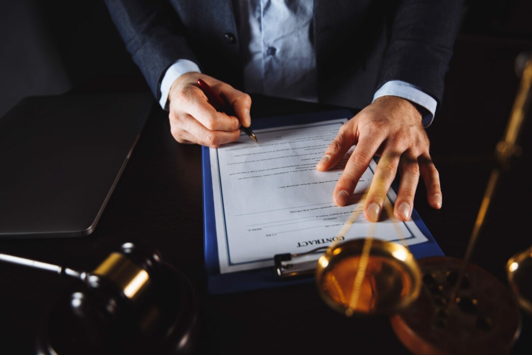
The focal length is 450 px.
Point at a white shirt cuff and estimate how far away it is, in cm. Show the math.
Location: (409, 96)
Opposite edges: (384, 84), (435, 111)
Apparent size = √((435 - 384)² + (111 - 84)²) = 58 px
True size ≈ 8.3 cm
Distance = focal length × true size / apparent size = 450 × 8.3 / 58 = 64.4 cm
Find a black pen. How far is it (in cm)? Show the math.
Location: (221, 104)
Opposite edges: (197, 79), (258, 142)
Apparent size = √((258 - 197)² + (142 - 79)²) = 88 px
True size ≈ 12.5 cm
Distance = focal length × true size / apparent size = 450 × 12.5 / 88 = 63.9 cm
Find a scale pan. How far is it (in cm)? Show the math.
Location: (370, 282)
Opposite edges: (316, 277), (420, 278)
Apparent size = √((420 - 316)² + (278 - 277)²) = 104 px
True size ≈ 8.0 cm
Distance = focal length × true size / apparent size = 450 × 8.0 / 104 = 34.6 cm
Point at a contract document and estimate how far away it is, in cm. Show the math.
Location: (287, 197)
Opposite edges: (213, 192), (415, 224)
Apparent size = √((415 - 213)² + (224 - 192)²) = 205 px
True size ≈ 23.1 cm
Distance = focal length × true size / apparent size = 450 × 23.1 / 205 = 50.7 cm
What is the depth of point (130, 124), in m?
0.66
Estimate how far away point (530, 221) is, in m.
0.47
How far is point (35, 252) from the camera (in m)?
0.46
